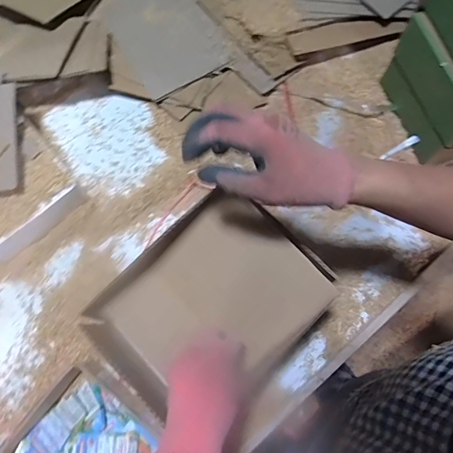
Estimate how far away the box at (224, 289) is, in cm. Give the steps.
Endpoints: (132, 386), (291, 235)
Real size ≈ 25.9 cm
Size in the image = √((291 - 132)² + (386 - 235)²) = 219 px
Focal length ≈ 400 px
Depth = focal length × real size / size in the image = 400 × 25.9 / 219 = 47.3 cm
